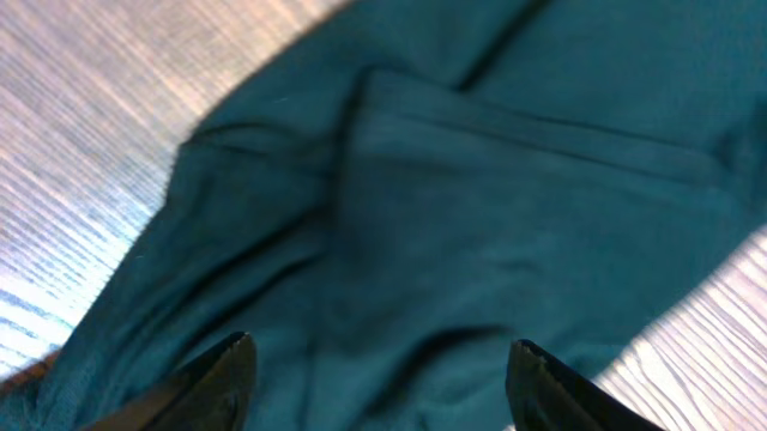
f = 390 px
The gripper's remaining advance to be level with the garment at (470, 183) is 0.081 m.
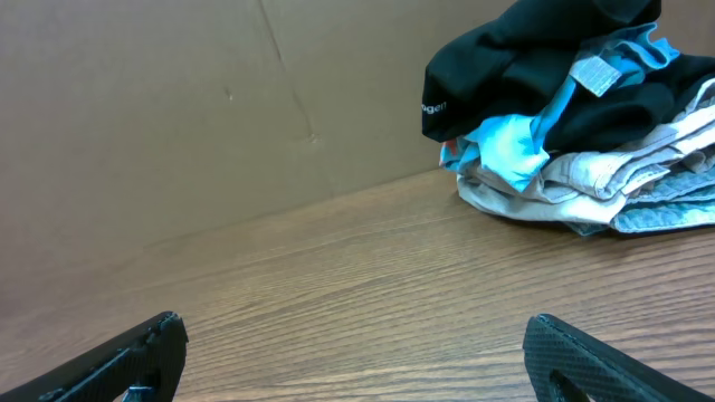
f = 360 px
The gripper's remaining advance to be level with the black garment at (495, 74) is 0.303 m.
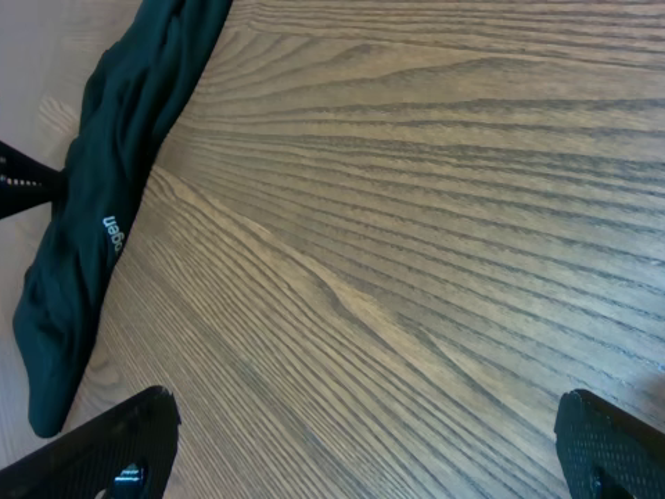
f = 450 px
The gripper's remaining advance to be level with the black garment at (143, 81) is 0.331 m.
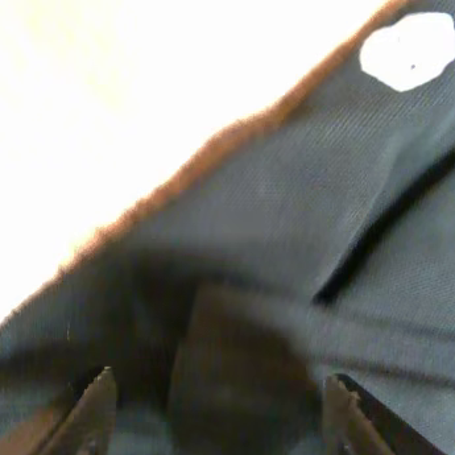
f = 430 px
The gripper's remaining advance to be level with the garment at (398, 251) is 0.030 m.
